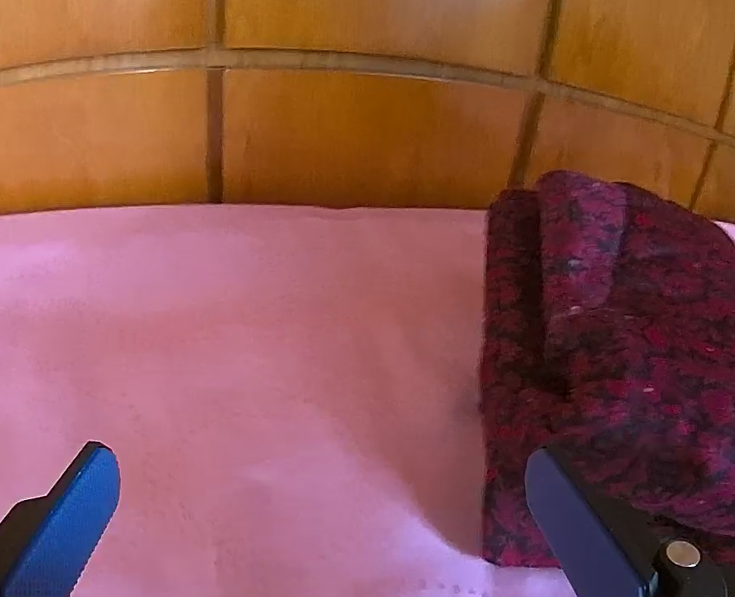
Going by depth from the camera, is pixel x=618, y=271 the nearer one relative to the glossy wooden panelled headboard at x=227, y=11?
Yes
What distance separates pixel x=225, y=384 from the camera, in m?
Estimated at 0.280 metres.
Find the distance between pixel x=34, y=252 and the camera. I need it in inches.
Its depth is about 14.9 inches.
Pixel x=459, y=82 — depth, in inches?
Depth: 21.3 inches.
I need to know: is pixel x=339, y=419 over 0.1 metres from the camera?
Yes
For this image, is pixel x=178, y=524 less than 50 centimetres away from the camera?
Yes
